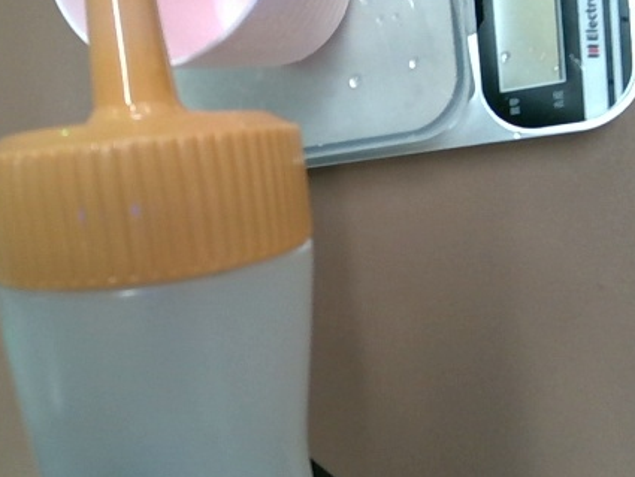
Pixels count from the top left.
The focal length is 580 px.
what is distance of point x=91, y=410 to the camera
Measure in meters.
0.078 meters

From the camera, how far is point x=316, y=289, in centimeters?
27.4 centimeters

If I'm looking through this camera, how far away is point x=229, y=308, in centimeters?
8.0 centimeters

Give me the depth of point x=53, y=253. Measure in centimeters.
7.3 centimeters

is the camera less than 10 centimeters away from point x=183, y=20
nope

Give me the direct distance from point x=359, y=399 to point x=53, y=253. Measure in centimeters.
22.2 centimeters

